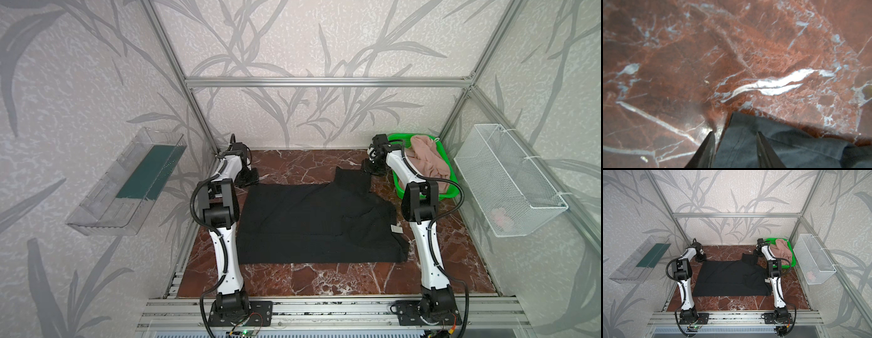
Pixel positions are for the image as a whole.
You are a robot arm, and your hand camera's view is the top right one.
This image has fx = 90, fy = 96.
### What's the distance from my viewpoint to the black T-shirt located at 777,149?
10.9 cm

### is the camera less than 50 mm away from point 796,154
no

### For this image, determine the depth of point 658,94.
8.7 cm

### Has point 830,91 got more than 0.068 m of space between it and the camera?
yes

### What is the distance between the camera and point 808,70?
9.8 cm

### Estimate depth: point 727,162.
10.9 cm

